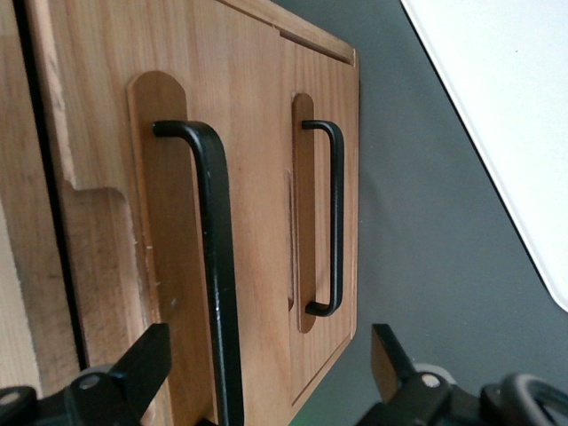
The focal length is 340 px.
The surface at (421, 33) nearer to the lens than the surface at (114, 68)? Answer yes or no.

no

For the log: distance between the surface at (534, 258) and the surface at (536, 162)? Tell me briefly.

Straight line: 89 millimeters.

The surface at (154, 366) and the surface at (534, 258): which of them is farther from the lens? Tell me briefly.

Looks like the surface at (534, 258).

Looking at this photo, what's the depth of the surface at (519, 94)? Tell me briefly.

About 300 millimeters from the camera.

